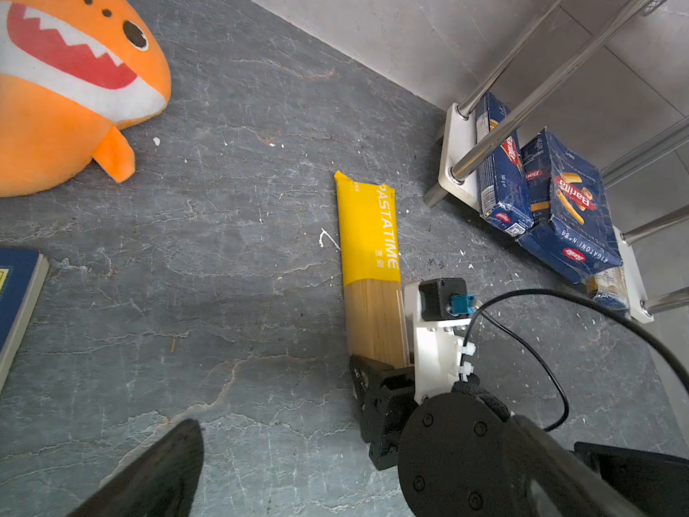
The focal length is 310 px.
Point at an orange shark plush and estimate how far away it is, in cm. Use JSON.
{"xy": [80, 81], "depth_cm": 24.8}
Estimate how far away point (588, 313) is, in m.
0.61
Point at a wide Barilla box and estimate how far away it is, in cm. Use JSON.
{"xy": [571, 238], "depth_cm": 42.2}
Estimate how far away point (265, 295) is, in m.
0.32
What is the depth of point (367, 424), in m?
0.26
